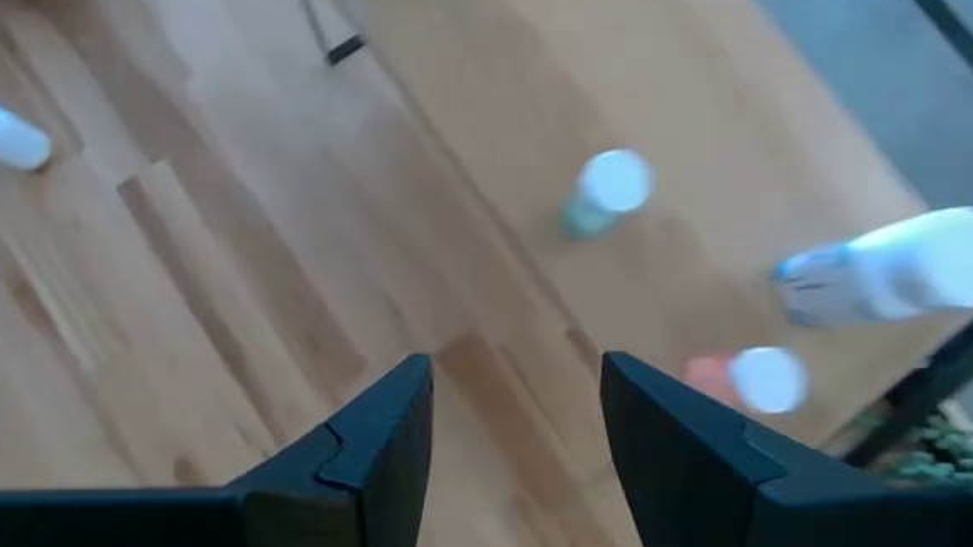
**With image rows numbered from the top starting at zero, is the row number of the white cap at (769, 373) larger than that of the larger white bottle at (919, 269)?**
Yes.

**If the larger white bottle at (919, 269) were slid straight up to the top edge of the photo, would it still be in the right half?**
Yes.

**If a vertical line swept across the image from left to right, which would it hit last: the pale teal bottle at (615, 188) or the white cap at (769, 373)?**
The white cap.

**Making a two-panel strip of the white cap at (769, 373) and the larger white bottle at (919, 269) arranged as they are in the photo, which panel goes on the right, the larger white bottle at (919, 269) or the white cap at (769, 373)?**
The larger white bottle.

